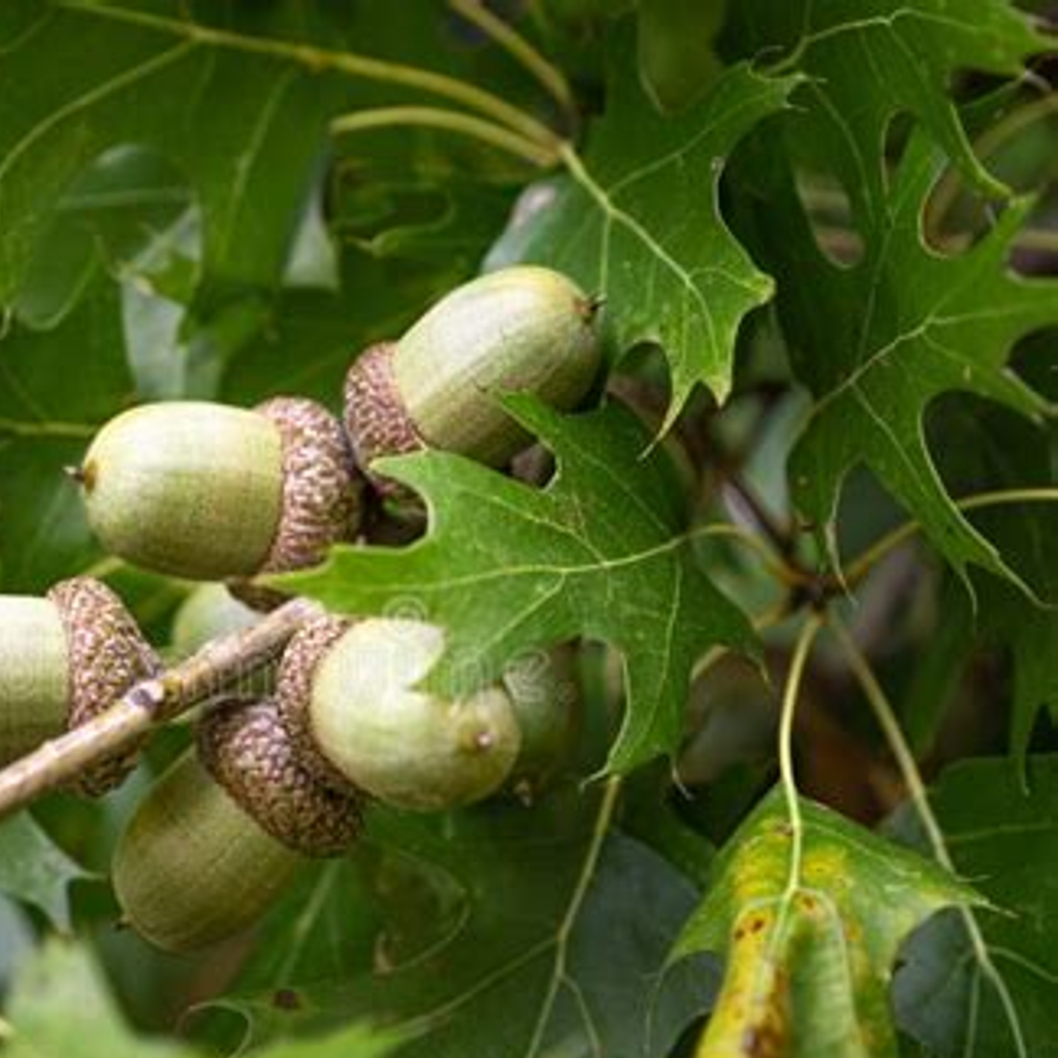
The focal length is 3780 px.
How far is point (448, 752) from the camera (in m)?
0.320
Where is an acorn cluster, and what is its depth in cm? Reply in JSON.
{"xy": [328, 667], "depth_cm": 32.8}
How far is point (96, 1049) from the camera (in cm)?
26.8
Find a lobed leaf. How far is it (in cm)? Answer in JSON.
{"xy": [553, 569], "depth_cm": 33.4}
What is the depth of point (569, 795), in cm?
37.3
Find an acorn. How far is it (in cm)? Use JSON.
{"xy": [1, 677], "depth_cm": 33.4}
